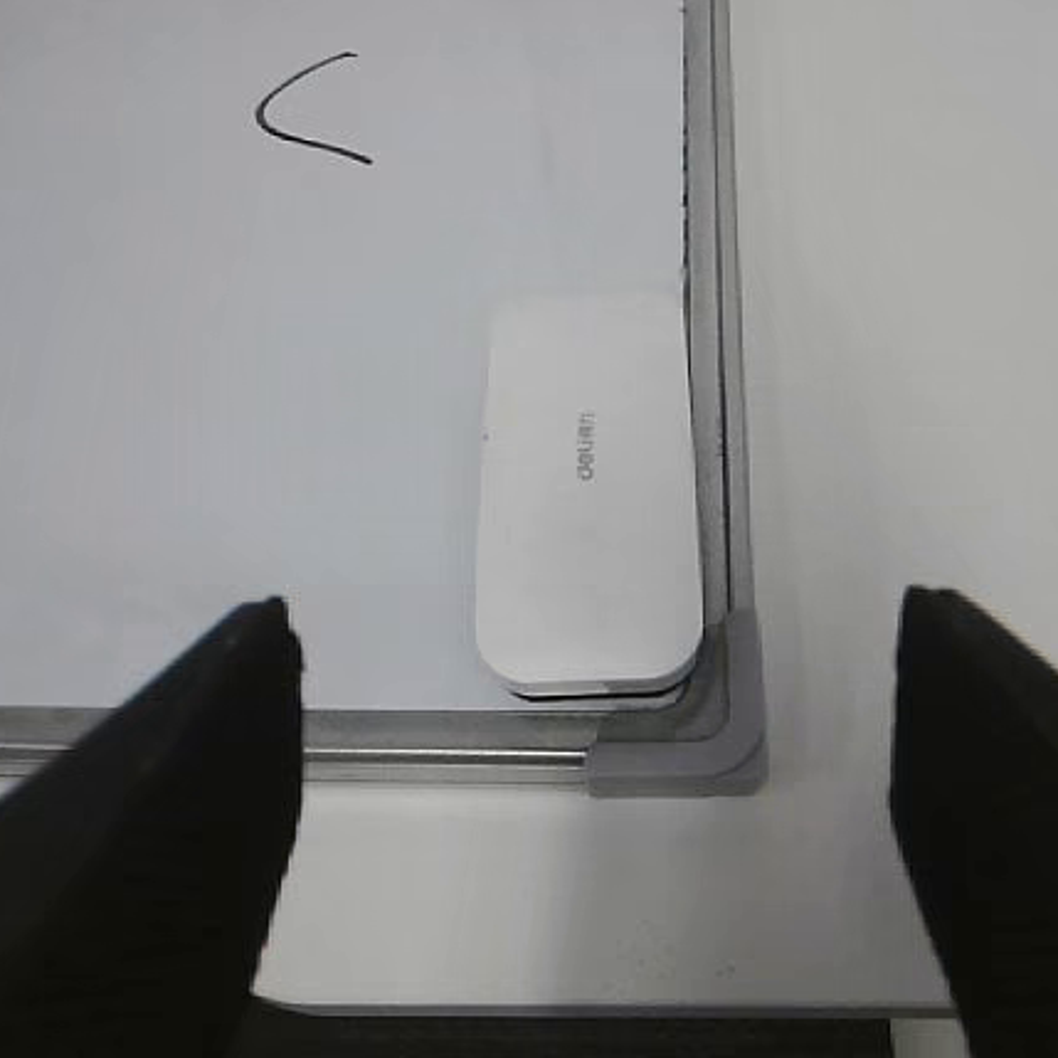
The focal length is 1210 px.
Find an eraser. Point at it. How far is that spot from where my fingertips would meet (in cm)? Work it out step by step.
Where the fingertips would meet: pixel (590, 675), depth: about 12.1 cm
Eraser: pixel (590, 494), depth: about 35.3 cm
Ahead = object depth - fingertip depth = 35.3 - 12.1 = 23.2 cm
Right of the fingertips: about -0.2 cm
Down from the fingertips: about -0.4 cm
Straight-line distance = sqrt(ahead^2 + right^2 + down^2) = sqrt(23.2^2 + (-0.2)^2 + (-0.4)^2) = 23.2 cm
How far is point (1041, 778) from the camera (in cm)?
8.5
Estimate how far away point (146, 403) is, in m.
0.41
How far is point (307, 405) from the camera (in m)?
0.40
